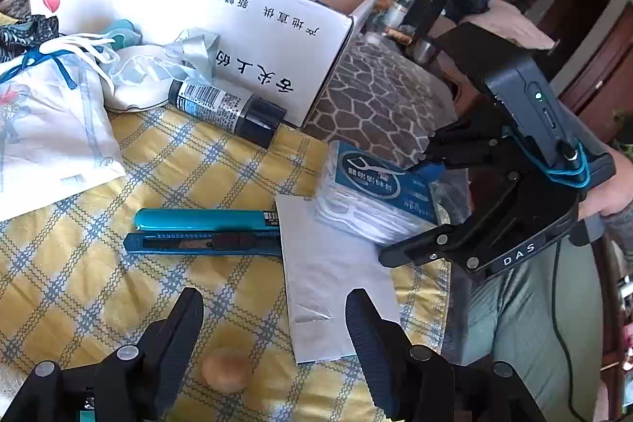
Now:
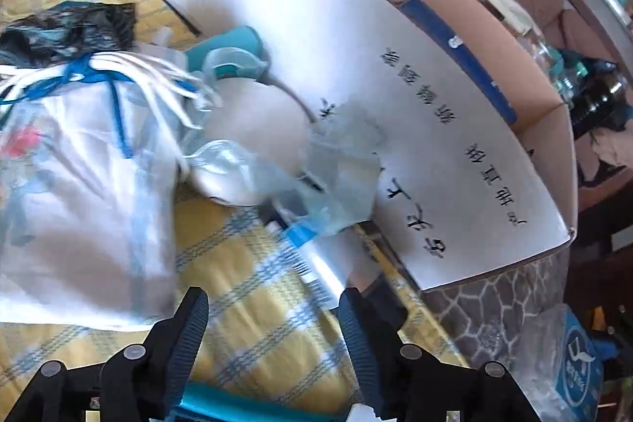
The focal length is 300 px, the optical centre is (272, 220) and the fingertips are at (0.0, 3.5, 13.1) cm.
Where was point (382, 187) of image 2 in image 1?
[234, 69]
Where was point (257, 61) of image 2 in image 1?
[134, 33]
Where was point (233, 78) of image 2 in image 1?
[121, 49]
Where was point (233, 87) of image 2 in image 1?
[123, 52]
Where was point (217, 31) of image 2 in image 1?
[104, 29]
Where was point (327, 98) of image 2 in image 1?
[181, 35]
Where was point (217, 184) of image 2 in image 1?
[132, 95]
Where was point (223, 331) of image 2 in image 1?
[159, 177]
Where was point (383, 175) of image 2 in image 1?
[230, 60]
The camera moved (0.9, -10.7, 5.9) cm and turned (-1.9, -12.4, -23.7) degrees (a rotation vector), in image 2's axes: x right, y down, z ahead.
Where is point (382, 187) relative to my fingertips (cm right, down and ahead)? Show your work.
Match in image 1: (234, 69)
Lens distortion: too large to triangulate
Depth by eye ≈ 15.9 cm
Right of the camera ≈ 6.1 cm
Down from the camera ≈ -1.8 cm
From the fingertips = (right, down, depth) - fingertips = (6.1, -1.8, 15.9) - (0.0, 3.5, 13.1) = (6.1, -5.3, 2.8) cm
Is that point where the fingertips would close? no
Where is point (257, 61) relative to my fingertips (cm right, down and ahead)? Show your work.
Match in image 1: (134, 33)
Lens distortion: too large to triangulate
Depth by eye ≈ 16.3 cm
Right of the camera ≈ -0.9 cm
Down from the camera ≈ -9.6 cm
From the fingertips = (right, down, depth) - fingertips = (-0.9, -9.6, 16.3) - (0.0, 3.5, 13.1) = (-0.9, -13.1, 3.2) cm
Is that point where the fingertips would close? no
